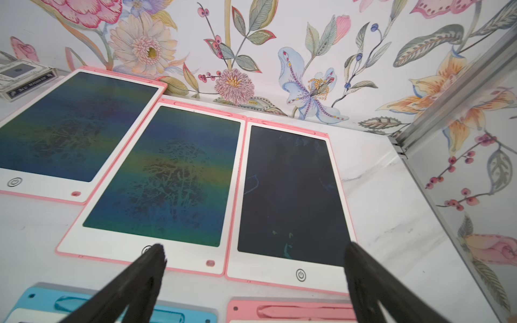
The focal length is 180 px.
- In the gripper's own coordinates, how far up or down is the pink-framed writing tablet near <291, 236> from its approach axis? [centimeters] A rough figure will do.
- 13 cm down
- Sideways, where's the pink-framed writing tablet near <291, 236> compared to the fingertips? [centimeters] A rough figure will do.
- 6 cm right
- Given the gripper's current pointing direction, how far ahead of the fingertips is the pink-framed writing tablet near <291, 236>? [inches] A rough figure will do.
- 5 in
